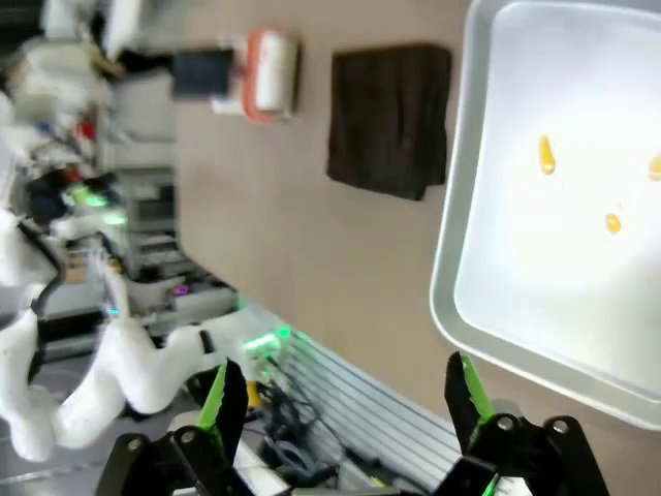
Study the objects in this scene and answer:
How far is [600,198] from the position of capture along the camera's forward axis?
25.8 centimetres

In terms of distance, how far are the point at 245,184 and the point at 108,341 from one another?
441mm

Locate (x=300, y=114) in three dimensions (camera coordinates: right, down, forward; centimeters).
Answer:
(-4.5, -20.6, 52.5)

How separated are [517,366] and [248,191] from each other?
0.517 meters

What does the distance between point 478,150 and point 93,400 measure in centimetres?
76.9

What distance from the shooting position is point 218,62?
484 millimetres

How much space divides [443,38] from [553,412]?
40.1 cm

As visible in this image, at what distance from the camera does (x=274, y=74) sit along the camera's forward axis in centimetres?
48.3

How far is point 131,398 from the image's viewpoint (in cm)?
66.2

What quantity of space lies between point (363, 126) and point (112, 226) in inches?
81.66

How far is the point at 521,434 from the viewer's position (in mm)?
83

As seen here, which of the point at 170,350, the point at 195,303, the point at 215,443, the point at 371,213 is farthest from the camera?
the point at 195,303

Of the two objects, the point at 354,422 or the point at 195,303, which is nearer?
the point at 354,422

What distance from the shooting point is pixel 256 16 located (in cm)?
57.0

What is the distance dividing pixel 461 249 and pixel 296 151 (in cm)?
29.2

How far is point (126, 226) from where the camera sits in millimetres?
2004

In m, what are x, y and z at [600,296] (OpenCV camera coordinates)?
(0.233, 0.035, 0.267)

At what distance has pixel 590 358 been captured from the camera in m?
0.278

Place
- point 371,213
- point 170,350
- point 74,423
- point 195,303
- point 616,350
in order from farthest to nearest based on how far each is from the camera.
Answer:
point 195,303 > point 170,350 > point 74,423 > point 371,213 > point 616,350

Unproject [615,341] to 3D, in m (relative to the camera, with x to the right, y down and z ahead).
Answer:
(0.249, 0.075, 0.259)

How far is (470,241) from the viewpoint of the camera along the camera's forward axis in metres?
0.358

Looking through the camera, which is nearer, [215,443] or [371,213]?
[215,443]
